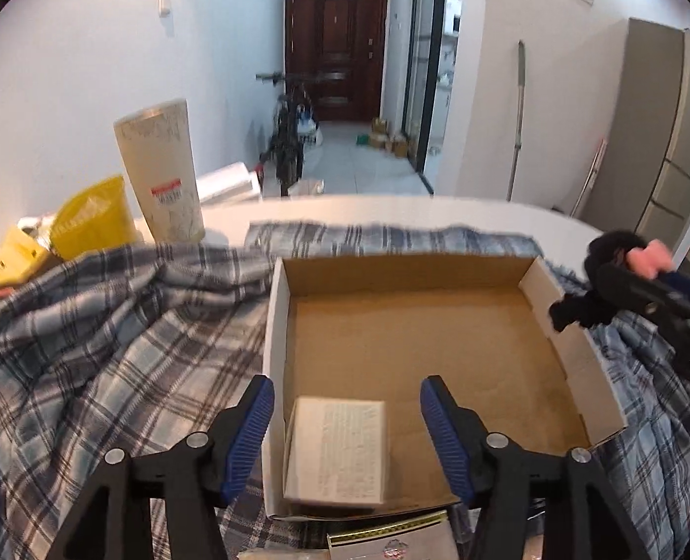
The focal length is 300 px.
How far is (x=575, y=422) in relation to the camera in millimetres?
167

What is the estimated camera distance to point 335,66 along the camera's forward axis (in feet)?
10.227

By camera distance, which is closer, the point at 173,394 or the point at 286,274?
the point at 173,394

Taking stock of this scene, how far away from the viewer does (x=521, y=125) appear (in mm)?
1138

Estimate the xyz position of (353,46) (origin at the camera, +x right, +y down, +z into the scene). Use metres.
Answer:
(0.100, -2.920, 2.925)

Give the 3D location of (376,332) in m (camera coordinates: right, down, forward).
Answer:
(0.024, 0.041, 0.232)

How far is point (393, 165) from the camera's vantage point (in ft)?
8.384

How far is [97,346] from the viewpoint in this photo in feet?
0.586

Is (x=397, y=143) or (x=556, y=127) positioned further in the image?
(x=397, y=143)

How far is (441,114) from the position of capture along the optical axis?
225.2 cm

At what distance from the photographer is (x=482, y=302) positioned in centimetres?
25.9

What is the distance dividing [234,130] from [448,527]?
2070mm

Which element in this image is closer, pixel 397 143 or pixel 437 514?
pixel 437 514

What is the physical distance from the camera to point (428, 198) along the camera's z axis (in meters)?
0.431

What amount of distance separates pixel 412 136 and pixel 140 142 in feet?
8.858

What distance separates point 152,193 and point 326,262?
20.0 cm

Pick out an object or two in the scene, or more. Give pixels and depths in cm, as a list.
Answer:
- small white box (335, 450): 11.7 cm
- cardboard box (426, 344): 22.5 cm
- plaid shirt (101, 344): 18.1 cm

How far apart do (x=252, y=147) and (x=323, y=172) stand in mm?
614
